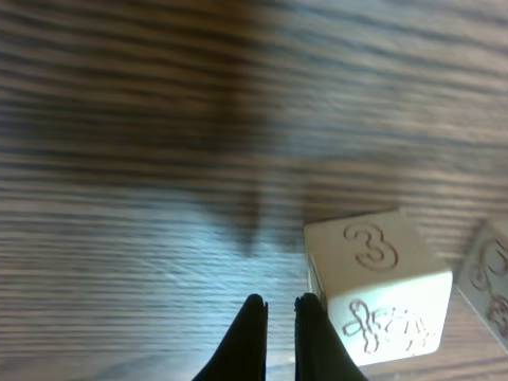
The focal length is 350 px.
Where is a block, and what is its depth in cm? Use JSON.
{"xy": [379, 276], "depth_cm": 8.6}
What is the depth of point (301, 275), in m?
0.11
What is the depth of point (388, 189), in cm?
10.1
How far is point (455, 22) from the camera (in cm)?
8.1
